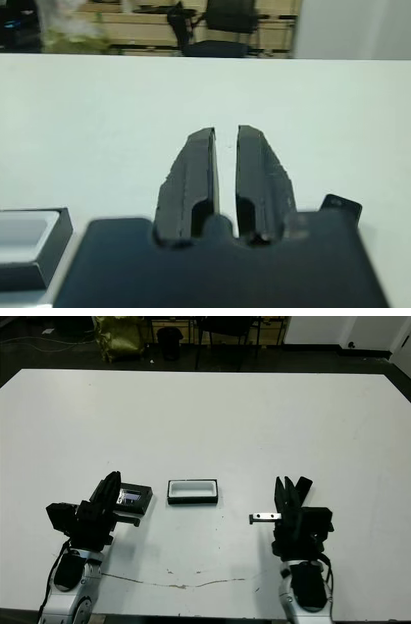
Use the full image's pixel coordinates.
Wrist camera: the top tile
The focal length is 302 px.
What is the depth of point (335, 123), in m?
0.394
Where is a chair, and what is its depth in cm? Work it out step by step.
Location: (228, 12)
Opposite edges: (168, 21), (257, 17)
Size in the image = √((257 - 168)² + (21 - 17)²) = 89 px
True size ≈ 66.9 cm
Distance = focal length × true size / size in the image = 302 × 66.9 / 89 = 227.0 cm
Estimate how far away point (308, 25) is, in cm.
247.3
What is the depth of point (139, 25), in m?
2.473
